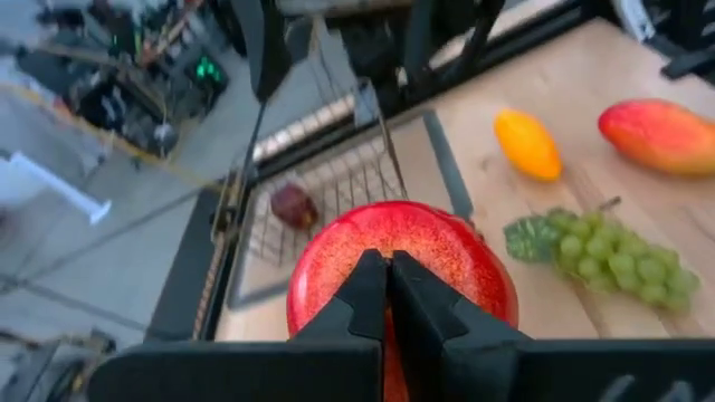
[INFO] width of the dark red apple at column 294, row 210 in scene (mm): 83
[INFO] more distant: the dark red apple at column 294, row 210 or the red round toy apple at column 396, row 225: dark red apple
